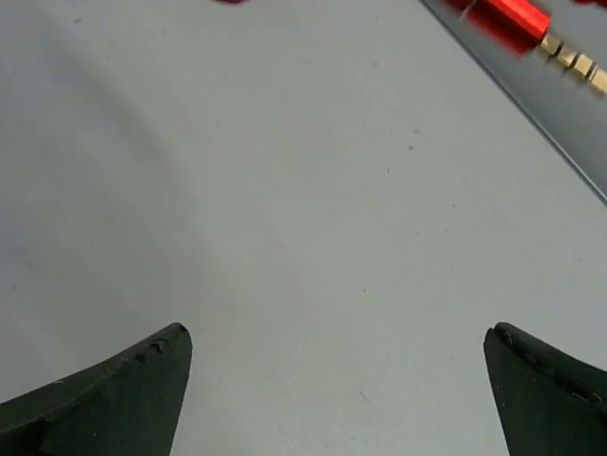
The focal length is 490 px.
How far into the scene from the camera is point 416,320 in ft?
1.225

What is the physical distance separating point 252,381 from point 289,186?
0.158 meters

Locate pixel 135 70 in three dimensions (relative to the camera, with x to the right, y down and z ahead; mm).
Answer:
(-128, -120, 393)

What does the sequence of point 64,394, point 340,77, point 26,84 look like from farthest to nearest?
point 340,77
point 26,84
point 64,394

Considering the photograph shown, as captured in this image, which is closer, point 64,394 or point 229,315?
point 64,394

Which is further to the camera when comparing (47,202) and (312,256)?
(312,256)

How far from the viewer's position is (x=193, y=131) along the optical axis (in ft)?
1.262

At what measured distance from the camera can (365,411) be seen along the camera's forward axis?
0.320 m

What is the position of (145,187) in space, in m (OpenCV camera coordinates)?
(-0.107, -0.027, 0.345)

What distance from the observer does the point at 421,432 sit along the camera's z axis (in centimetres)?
32.7

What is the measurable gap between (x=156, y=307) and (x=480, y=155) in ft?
1.212

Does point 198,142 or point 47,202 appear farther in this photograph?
point 198,142

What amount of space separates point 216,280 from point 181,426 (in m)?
0.094

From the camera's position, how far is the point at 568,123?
0.621 m

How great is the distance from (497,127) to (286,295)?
355 millimetres

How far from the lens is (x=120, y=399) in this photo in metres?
0.102

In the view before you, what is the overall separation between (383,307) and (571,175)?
13.70 inches

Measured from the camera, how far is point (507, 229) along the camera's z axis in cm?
47.1

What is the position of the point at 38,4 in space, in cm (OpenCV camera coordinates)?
(-19.7, -16.6, 38.9)

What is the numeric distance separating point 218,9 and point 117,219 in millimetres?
243

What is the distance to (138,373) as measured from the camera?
112 mm

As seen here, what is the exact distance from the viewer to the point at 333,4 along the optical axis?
54.2 cm

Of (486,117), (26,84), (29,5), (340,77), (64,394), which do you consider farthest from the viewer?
(486,117)
